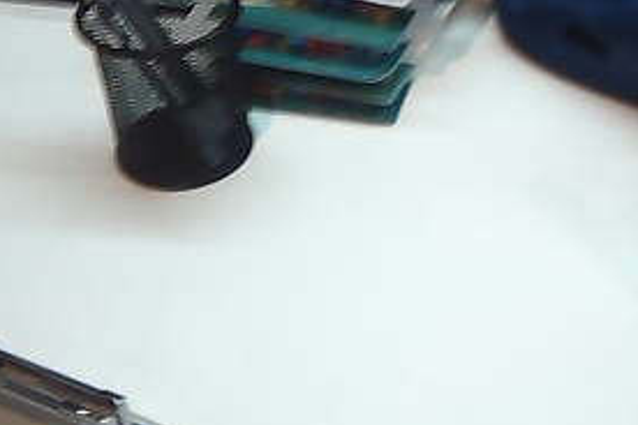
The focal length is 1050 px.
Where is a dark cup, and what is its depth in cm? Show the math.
Location: (176, 107)
Opposite edges: (105, 86), (239, 74)
Span in the image = sqrt((239 - 105)^2 + (86 - 74)^2) = 135 px
Real span: about 7.3 cm
Distance from the camera = focal length * real span / span in the image = 1050 * 7.3 / 135 = 56.8 cm
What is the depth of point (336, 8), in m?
0.684
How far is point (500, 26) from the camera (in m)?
0.752
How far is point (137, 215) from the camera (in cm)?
59.9
